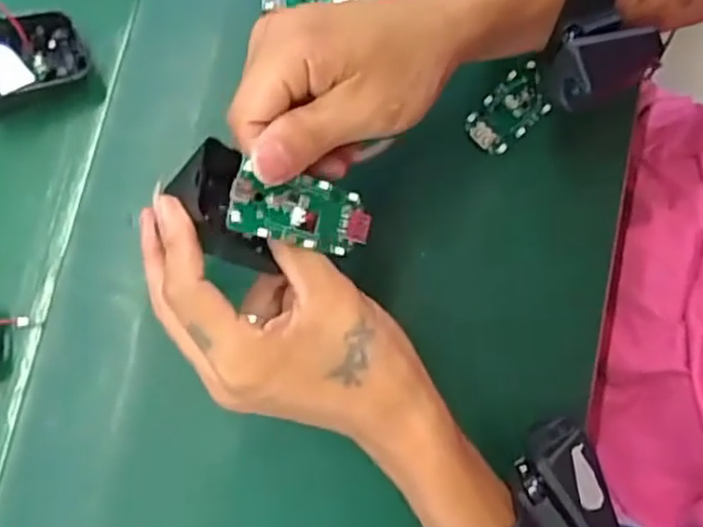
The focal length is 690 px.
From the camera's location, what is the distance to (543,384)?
373 millimetres

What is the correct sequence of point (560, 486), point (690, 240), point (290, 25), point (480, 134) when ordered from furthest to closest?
1. point (690, 240)
2. point (480, 134)
3. point (560, 486)
4. point (290, 25)

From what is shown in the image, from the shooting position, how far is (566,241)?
0.41 m

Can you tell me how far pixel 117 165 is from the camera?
1.256 ft

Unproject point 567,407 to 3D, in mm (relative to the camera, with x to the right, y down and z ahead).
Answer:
(116, 77, 368)

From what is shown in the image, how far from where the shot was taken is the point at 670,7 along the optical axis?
0.37m

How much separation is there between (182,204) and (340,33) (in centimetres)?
9.5

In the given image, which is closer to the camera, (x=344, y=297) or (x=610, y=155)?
(x=344, y=297)

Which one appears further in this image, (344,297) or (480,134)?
(480,134)

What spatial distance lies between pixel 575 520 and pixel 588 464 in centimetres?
2.7

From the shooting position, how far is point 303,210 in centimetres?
29.9

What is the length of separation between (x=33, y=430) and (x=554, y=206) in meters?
0.32

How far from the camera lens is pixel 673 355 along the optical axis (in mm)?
429

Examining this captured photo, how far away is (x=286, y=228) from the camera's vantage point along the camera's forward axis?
29.8 centimetres

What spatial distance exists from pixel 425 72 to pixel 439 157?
93 mm

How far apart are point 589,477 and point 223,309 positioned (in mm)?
188

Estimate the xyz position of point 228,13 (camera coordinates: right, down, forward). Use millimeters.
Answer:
(-71, -144, 401)

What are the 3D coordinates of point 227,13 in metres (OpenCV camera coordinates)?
(-0.071, -0.144, 0.401)

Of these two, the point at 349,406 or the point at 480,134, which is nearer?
the point at 349,406

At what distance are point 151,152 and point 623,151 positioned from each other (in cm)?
27.8

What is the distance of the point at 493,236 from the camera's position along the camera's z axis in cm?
39.7

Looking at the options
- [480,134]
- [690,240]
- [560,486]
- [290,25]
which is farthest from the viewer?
[690,240]

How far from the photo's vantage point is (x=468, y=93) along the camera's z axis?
402 millimetres
